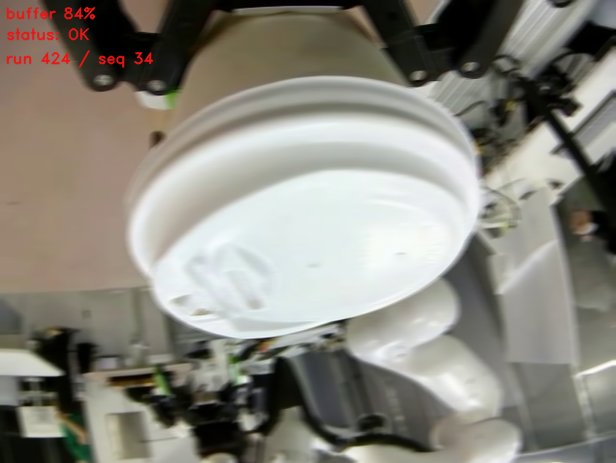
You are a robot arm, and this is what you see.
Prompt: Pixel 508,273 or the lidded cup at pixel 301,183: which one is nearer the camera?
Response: Of the lidded cup at pixel 301,183 and pixel 508,273, the one nearer the lens is the lidded cup at pixel 301,183.

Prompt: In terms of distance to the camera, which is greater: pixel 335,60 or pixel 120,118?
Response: Of pixel 335,60 and pixel 120,118, the one sitting further away is pixel 120,118.

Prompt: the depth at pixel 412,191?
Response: The depth of pixel 412,191 is 0.066 m.

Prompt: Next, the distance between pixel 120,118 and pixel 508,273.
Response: Pixel 508,273 lies at a distance from pixel 120,118 of about 0.949 m.

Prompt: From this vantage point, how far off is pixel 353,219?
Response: In camera coordinates, pixel 353,219 has a depth of 0.071 m.

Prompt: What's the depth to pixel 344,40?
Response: Relative to the camera, pixel 344,40 sits at a depth of 0.080 m.

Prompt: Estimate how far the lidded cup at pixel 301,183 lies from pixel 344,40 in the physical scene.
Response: Pixel 344,40 and the lidded cup at pixel 301,183 sit about 0.046 m from each other.

